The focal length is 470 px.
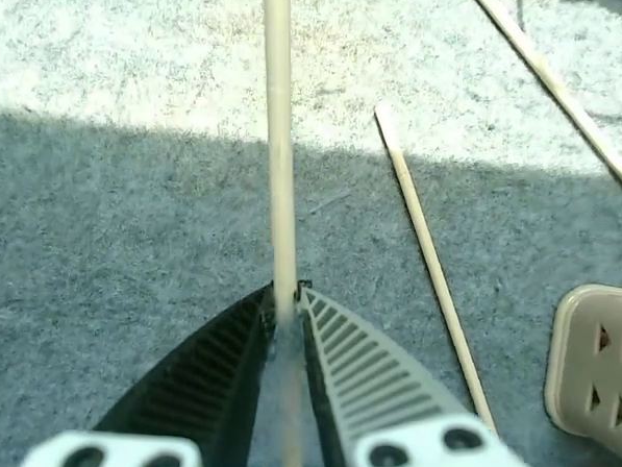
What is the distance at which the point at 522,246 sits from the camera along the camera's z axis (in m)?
0.235

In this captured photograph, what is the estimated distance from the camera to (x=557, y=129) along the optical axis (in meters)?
0.239

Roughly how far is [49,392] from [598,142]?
292mm

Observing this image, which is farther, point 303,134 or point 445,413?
point 303,134

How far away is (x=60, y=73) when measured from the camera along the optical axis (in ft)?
0.738

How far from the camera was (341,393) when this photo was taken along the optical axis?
89mm

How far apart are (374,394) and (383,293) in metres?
0.144

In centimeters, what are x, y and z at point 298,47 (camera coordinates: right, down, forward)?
(-0.6, -9.2, 23.3)

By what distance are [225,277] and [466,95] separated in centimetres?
15.0

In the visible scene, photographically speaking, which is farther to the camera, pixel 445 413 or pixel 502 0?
pixel 502 0

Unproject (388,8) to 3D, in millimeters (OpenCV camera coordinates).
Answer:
(39, -113, 236)

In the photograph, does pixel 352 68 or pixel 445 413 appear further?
pixel 352 68

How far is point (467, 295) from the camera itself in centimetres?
23.2

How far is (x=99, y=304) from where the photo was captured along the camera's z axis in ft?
0.724

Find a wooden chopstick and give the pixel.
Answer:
(278,137)

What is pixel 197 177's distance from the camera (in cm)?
22.6

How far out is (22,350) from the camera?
0.713 ft

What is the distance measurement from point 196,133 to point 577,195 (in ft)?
0.630
